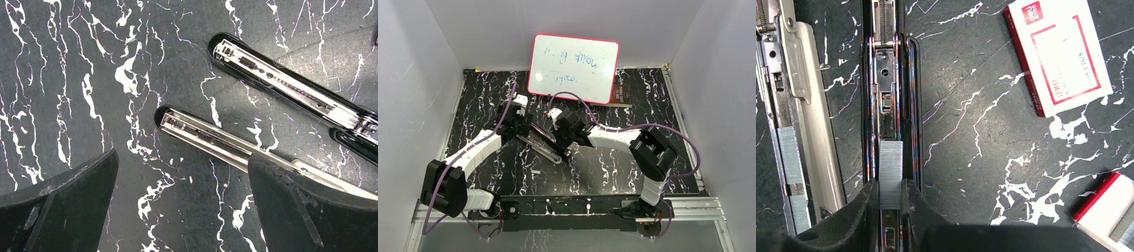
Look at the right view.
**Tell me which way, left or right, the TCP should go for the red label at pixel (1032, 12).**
right

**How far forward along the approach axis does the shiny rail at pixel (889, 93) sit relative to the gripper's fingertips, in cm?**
3.9 centimeters

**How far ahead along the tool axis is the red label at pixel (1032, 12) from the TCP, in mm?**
74 millimeters

